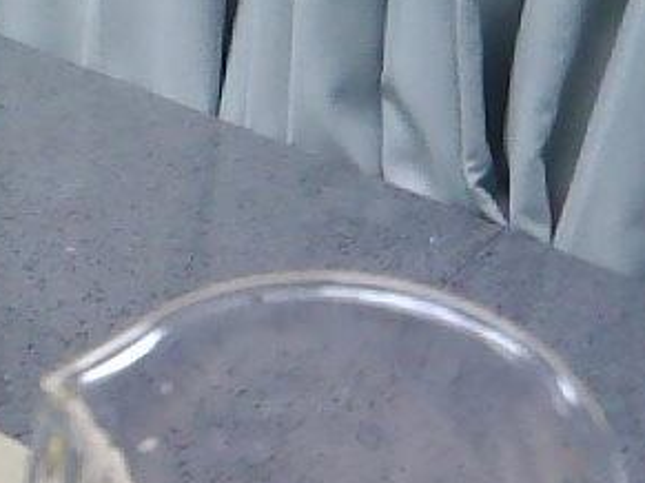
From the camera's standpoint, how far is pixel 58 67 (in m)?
0.73

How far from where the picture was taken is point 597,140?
57.4 centimetres

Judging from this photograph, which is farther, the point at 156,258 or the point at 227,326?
the point at 156,258

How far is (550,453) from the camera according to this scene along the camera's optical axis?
0.09 m

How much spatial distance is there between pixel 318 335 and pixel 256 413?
0.01 metres

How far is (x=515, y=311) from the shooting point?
0.54m

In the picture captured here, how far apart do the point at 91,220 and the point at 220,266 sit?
0.07 meters

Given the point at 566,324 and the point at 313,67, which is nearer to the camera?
the point at 566,324

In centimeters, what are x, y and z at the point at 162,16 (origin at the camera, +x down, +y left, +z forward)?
(-14.1, 10.0, 69.1)

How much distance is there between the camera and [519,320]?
0.53 metres

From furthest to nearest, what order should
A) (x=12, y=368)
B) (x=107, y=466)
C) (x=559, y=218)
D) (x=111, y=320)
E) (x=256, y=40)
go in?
(x=256, y=40)
(x=559, y=218)
(x=111, y=320)
(x=12, y=368)
(x=107, y=466)

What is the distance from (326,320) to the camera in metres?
0.10

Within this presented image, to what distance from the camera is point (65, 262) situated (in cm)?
51.0

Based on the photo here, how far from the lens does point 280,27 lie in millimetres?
649

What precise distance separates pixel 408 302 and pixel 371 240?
0.48m

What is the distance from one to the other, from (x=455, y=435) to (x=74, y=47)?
2.242ft

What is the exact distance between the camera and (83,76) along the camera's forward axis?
0.72 m

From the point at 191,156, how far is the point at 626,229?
25.0cm

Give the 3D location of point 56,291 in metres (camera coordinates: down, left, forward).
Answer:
(0.022, 0.119, 0.487)

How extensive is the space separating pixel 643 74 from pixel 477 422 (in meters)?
0.48

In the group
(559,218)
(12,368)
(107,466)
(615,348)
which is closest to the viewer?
(107,466)

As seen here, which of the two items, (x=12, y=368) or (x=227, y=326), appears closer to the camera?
(x=227, y=326)

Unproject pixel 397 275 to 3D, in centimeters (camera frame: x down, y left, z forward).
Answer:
(1.8, -3.8, 55.2)
